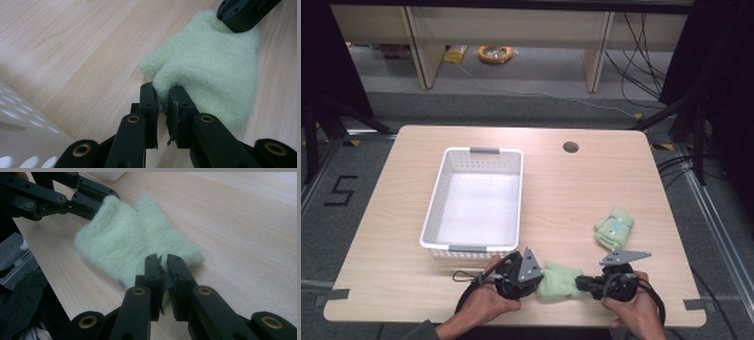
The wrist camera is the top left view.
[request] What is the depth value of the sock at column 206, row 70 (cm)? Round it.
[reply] Estimated at 8 centimetres.
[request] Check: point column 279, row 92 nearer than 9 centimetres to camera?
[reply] no
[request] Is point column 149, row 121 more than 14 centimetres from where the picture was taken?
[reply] no
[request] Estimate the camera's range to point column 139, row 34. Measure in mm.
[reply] The depth is 160 millimetres.
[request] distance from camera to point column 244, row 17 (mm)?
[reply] Close to 100 millimetres.
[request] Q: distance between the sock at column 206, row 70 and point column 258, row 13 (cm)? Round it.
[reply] It comes to 6 centimetres.
